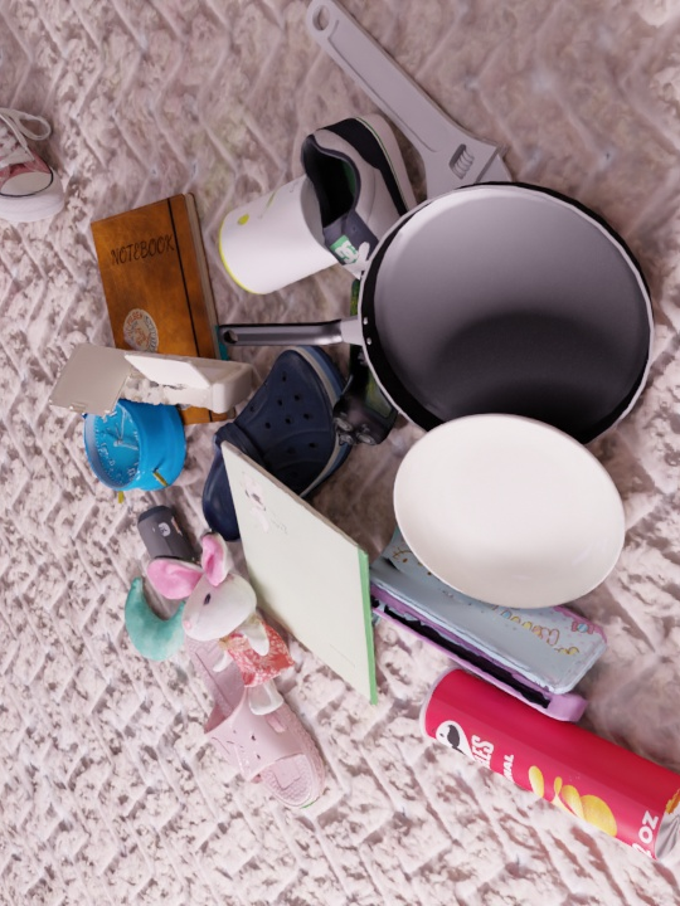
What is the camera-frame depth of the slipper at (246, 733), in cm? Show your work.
Edges: (183, 647), (321, 795)
True size parallel to the image plane: about 21.8 cm
Size in the image = sqrt((321 - 183)^2 + (795 - 647)^2) = 202 px
Focal length: about 1160 px
Depth = focal length * true size / size in the image = 1160 * 21.8 / 202 = 125.2 cm
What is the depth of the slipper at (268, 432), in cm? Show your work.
Edges: (339, 369), (210, 528)
True size parallel to the image plane: about 19.7 cm
Size in the image = sqrt((339 - 210)^2 + (528 - 369)^2) = 205 px
Depth = focal length * true size / size in the image = 1160 * 19.7 / 205 = 111.5 cm
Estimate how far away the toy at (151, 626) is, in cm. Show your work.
Edges: (143, 578), (143, 657)
True size parallel to the image plane: about 9.1 cm
Size in the image = 657 - 578 = 79 px
Depth = focal length * true size / size in the image = 1160 * 9.1 / 79 = 133.6 cm
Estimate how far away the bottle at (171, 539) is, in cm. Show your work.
Edges: (140, 539), (196, 539)
True size parallel to the image plane: about 6.1 cm
Size in the image = 196 - 140 = 56 px
Depth = focal length * true size / size in the image = 1160 * 6.1 / 56 = 126.4 cm
